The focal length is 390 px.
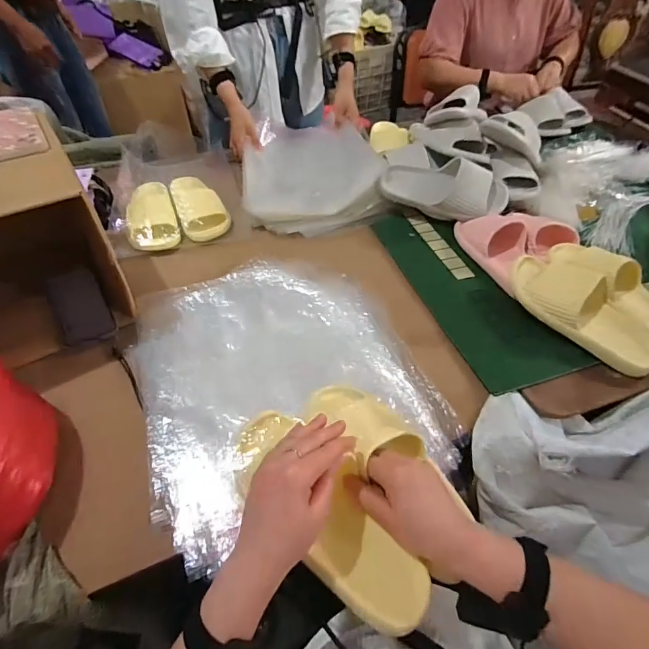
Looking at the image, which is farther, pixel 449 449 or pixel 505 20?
pixel 505 20

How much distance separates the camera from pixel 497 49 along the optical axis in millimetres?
1356

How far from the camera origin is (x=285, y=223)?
86.2 cm

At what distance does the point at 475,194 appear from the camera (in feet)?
2.729

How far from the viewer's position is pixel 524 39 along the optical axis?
4.429 ft

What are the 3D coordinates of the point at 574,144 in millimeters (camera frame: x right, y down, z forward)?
(679, -490, 1067)

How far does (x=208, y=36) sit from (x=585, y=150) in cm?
100.6

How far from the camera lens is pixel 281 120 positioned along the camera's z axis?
112.1 centimetres

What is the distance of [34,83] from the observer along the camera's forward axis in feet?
4.783

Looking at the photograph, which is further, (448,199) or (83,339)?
(448,199)

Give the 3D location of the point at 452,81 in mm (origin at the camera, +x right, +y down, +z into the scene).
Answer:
(414, -787, 1271)

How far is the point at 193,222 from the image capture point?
823 mm

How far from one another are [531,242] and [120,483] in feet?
2.798

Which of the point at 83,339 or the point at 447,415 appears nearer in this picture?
the point at 447,415

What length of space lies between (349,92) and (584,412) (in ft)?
3.071

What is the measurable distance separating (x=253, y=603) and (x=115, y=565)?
36.1 cm

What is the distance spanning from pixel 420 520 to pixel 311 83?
3.967ft

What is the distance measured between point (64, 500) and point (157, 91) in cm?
217.8

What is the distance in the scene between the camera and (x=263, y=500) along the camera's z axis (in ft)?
1.121

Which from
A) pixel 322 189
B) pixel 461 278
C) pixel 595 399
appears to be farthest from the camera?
pixel 322 189

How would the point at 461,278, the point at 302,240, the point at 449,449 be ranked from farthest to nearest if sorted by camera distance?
the point at 302,240, the point at 461,278, the point at 449,449

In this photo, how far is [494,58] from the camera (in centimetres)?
137.1

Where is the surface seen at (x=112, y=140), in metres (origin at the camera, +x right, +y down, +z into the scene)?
(-0.593, -0.514, 1.099)
